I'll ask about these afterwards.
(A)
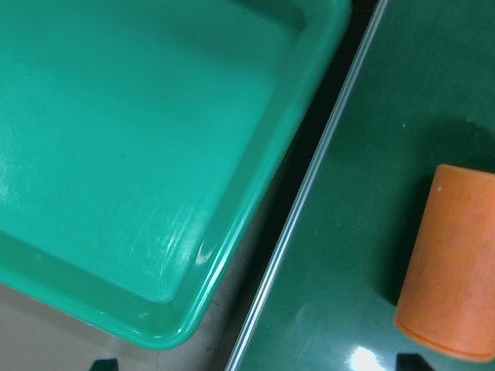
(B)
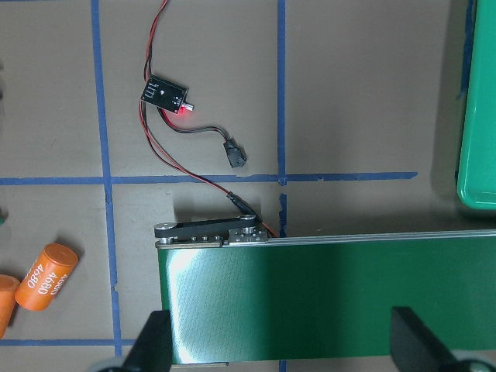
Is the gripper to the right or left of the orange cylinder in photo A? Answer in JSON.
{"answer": "left"}

